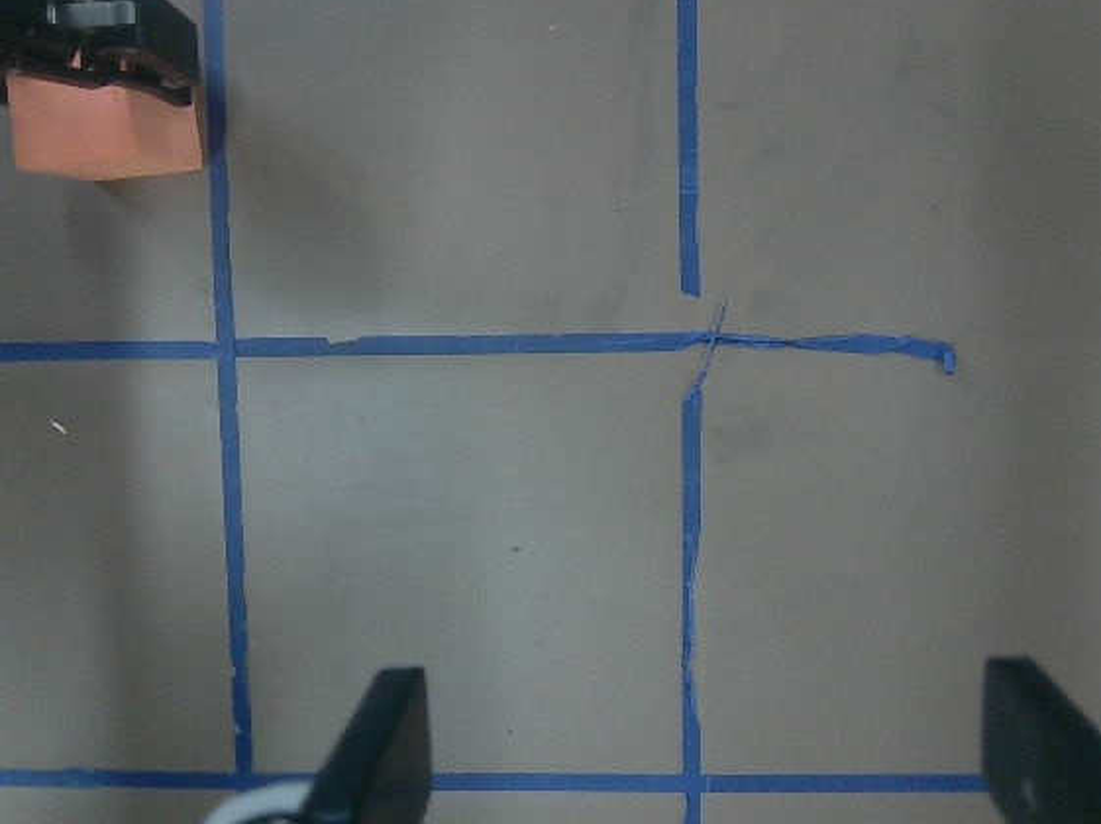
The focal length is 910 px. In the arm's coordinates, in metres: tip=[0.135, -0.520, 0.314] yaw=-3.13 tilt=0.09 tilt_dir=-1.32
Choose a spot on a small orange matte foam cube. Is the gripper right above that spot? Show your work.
Small orange matte foam cube: pixel (110, 132)
Where the gripper would land: (674, 458)
Gap right in the picture ≈ -0.253 m
Gap up in the picture ≈ 0.162 m
Picture right, in the arm's axes = (cos(yaw), sin(yaw)) = (cos(-3.13), sin(-3.13)) = (-1.000, -0.012)
Picture up, in the arm's axes = (-sin(yaw), cos(yaw)) = (0.012, -1.000)
Move = gap right · picture right + gap up · picture up = -0.253 · (-1.000, -0.012) + 0.162 · (0.012, -1.000) = (0.255, -0.159) m
Target = tip + move = (0.135, -0.520) + (0.255, -0.159) = (0.390, -0.679) m
Length of the move = √(0.255² + (-0.159)²) = 0.301 m
Lined up (within 0.02 m)? 0.301 ≥ 0.02, so no
